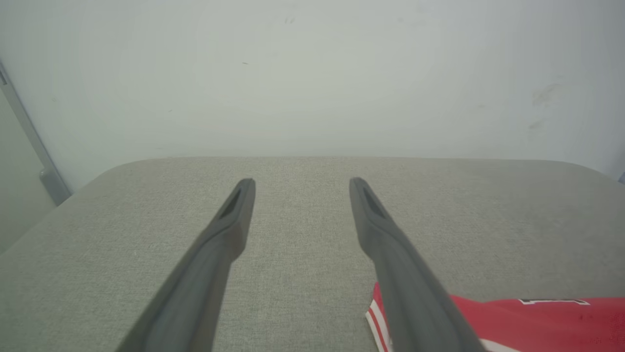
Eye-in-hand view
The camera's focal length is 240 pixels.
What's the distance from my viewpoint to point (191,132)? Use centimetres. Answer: Roughly 67.6 centimetres.
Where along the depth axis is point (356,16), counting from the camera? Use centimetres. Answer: Roughly 54.3 centimetres.
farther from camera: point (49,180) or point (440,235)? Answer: Point (49,180).
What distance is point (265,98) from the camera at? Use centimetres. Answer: Roughly 63.0 centimetres.
